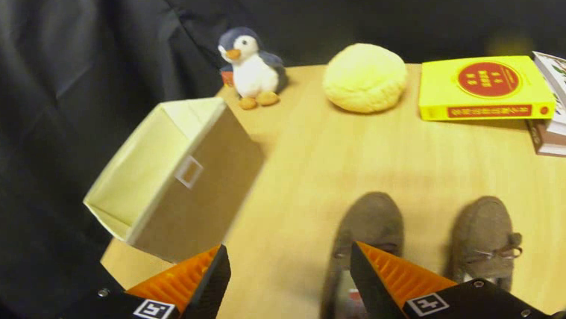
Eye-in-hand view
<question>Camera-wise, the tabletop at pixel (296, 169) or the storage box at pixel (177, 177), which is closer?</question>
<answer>storage box</answer>
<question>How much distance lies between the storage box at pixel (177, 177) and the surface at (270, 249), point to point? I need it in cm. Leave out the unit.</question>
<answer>18.3</answer>
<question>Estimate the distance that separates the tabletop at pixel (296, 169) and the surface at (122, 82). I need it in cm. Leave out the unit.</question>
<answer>77.2</answer>
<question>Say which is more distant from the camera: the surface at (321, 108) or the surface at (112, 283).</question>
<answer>surface at (112, 283)</answer>
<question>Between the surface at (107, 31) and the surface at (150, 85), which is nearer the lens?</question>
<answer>surface at (107, 31)</answer>
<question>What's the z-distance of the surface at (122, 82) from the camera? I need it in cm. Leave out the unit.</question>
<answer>72.9</answer>
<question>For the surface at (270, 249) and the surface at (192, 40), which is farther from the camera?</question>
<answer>surface at (192, 40)</answer>
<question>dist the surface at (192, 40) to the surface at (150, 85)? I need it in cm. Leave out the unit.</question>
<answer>27.1</answer>
